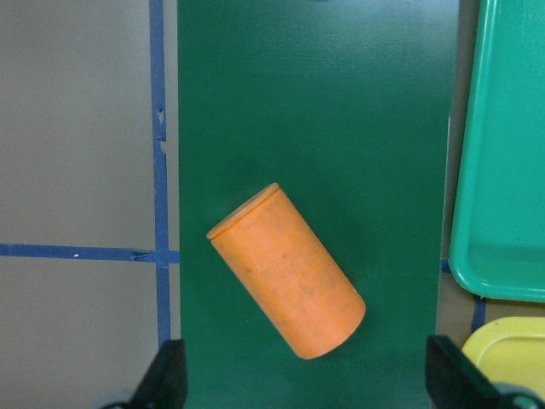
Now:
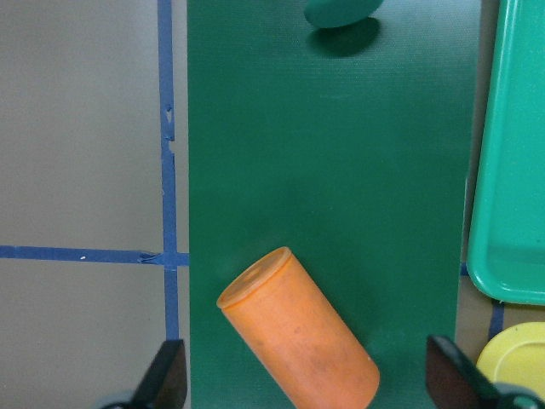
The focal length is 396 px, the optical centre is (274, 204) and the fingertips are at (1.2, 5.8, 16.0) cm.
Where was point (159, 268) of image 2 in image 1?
[151, 266]
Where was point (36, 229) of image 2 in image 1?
[29, 227]
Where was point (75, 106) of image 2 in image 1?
[68, 107]
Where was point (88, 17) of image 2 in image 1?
[81, 20]
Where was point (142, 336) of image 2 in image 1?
[135, 332]
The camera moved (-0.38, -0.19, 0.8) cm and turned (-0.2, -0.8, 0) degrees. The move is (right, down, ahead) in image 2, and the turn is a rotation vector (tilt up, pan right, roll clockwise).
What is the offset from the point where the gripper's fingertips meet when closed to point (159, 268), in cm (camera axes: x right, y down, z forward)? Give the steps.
Match in image 1: (151, 266)
Lens distortion: small
Without the rotation = (151, 266) rotated by (0.2, 0.8, 0) degrees = (157, 264)
Shift in y = 264 - 268 = -4 px, too small to triangulate
Estimated depth ≈ 29.6 cm
Right of the camera = (x - centre x) * depth / focal length = (159 - 274) * 29.6 / 396 = -8.6 cm
Down from the camera = (y - centre y) * depth / focal length = (268 - 204) * 29.6 / 396 = 4.8 cm
From the fingertips = (right, down, depth) - fingertips = (-8.6, 4.8, 29.6) - (1.2, 5.8, 16.0) = (-9.8, -1.0, 13.6) cm
Between the fingers? no
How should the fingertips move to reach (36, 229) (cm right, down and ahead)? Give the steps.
Match in image 1: (29, 227)
Lens distortion: small
Without the rotation = (29, 227) rotated by (0.2, 0.8, 0) degrees = (37, 225)
Shift in y = 225 - 229 = -4 px, too small to triangulate
Estimated depth ≈ 30.1 cm
Right of the camera = (x - centre x) * depth / focal length = (36 - 274) * 30.1 / 396 = -18.1 cm
Down from the camera = (y - centre y) * depth / focal length = (229 - 204) * 30.1 / 396 = 1.9 cm
From the fingertips = (right, down, depth) - fingertips = (-18.1, 1.9, 30.1) - (1.2, 5.8, 16.0) = (-19.3, -3.9, 14.1) cm
Between the fingers? no
